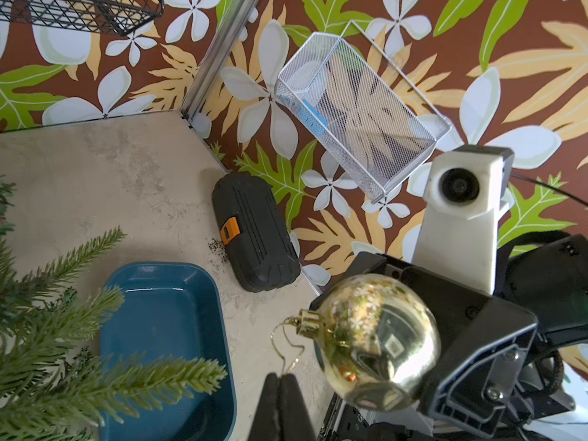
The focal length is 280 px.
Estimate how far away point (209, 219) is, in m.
0.61
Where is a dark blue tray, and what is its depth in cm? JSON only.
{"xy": [168, 319], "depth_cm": 45.1}
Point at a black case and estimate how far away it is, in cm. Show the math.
Pixel: (261, 251)
Endpoints: (232, 172), (273, 288)
Apparent size = sqrt((273 - 232)**2 + (288 - 172)**2) = 123 px
True size ~ 25.1 cm
Depth = focal length * true size / apparent size = 280 * 25.1 / 123 = 57.1 cm
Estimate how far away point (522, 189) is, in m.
0.48
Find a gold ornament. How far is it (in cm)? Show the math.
Pixel: (372, 330)
Endpoints: (327, 378), (426, 307)
Apparent size = sqrt((426 - 327)**2 + (378 - 307)**2) = 122 px
True size ~ 5.2 cm
Depth = focal length * true size / apparent size = 280 * 5.2 / 122 = 11.9 cm
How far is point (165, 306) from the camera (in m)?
0.46
